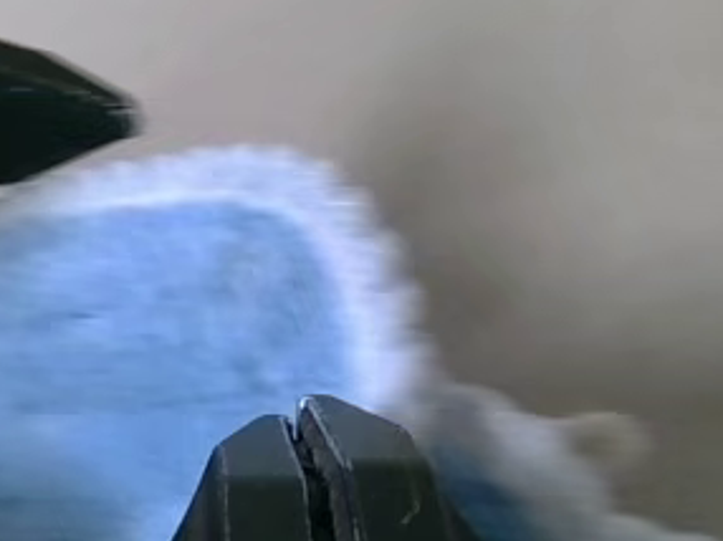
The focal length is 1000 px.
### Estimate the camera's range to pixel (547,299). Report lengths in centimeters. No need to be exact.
18 cm

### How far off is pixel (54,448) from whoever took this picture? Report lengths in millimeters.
153 mm

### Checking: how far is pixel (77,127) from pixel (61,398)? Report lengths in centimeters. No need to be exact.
4 cm

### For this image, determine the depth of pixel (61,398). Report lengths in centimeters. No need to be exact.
16 cm

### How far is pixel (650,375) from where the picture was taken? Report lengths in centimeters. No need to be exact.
16 cm

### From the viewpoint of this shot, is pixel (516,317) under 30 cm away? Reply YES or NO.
YES

